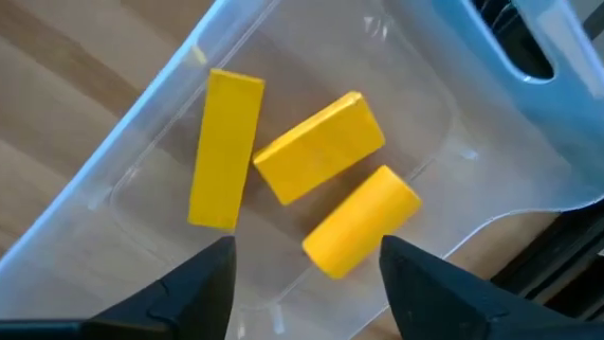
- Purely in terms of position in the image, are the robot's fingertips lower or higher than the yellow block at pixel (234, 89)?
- The robot's fingertips are lower in the image.
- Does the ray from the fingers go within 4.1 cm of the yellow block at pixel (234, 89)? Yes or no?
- No
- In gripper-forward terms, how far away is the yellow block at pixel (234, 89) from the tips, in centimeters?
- That'd be 6.4 cm.
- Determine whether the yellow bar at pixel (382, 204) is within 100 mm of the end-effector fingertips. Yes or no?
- Yes
